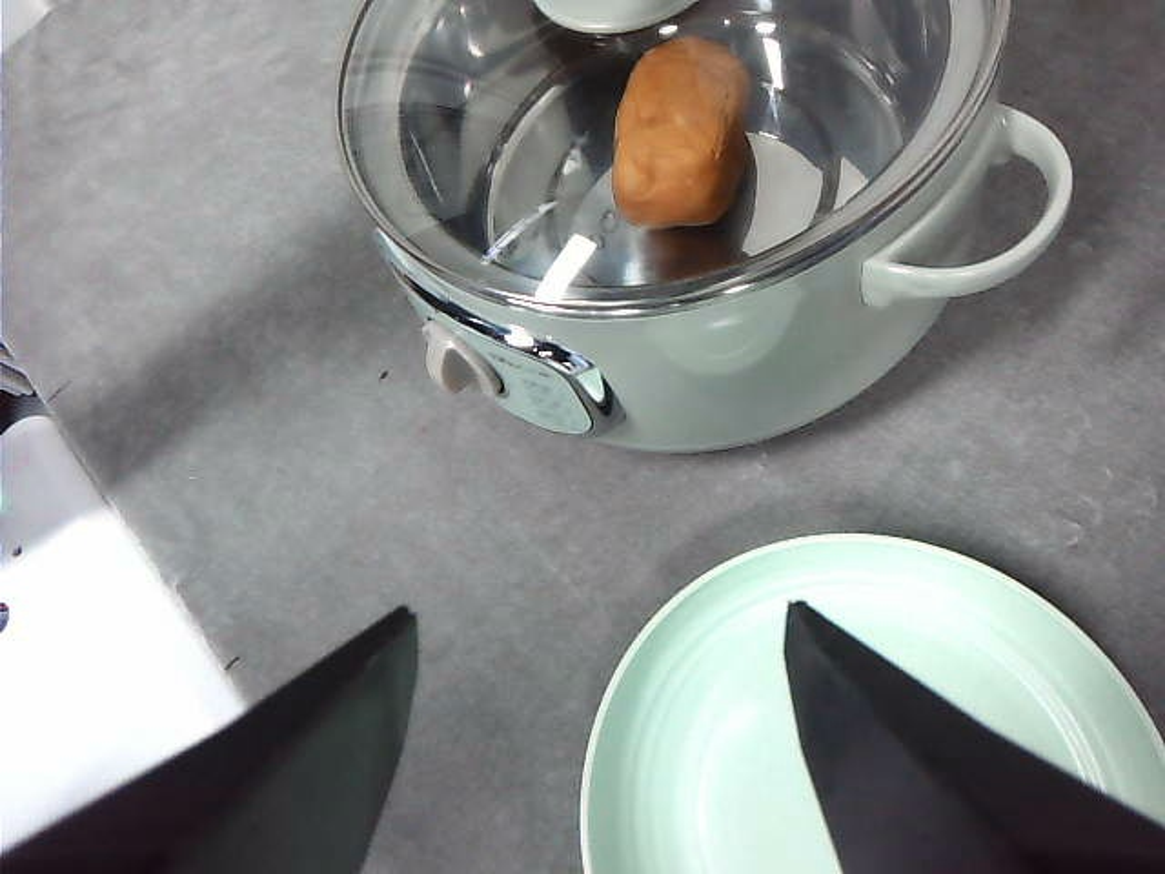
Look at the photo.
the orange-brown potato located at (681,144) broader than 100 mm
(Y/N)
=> N
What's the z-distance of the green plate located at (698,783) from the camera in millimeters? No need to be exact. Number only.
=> 321
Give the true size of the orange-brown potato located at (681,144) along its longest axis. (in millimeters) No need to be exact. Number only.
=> 78
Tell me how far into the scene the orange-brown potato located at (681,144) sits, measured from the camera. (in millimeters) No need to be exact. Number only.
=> 327
